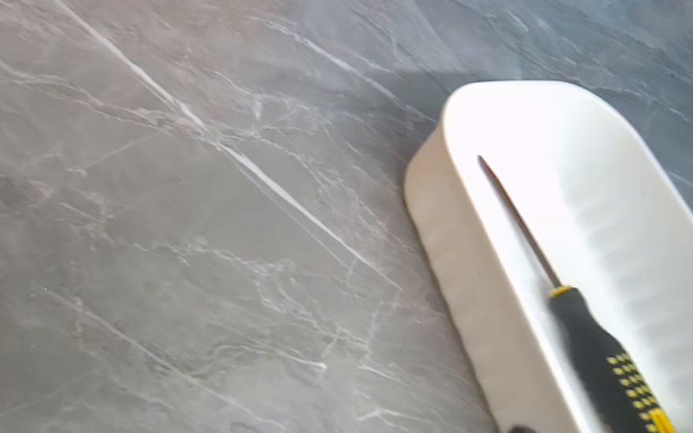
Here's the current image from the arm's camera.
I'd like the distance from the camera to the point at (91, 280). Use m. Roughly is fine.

0.25 metres.

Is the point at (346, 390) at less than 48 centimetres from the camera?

Yep.

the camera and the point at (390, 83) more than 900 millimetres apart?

Nope.

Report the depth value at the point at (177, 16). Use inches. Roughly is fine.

14 inches.

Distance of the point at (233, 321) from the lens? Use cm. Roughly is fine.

27 centimetres.

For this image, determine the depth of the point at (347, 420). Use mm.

281 millimetres.

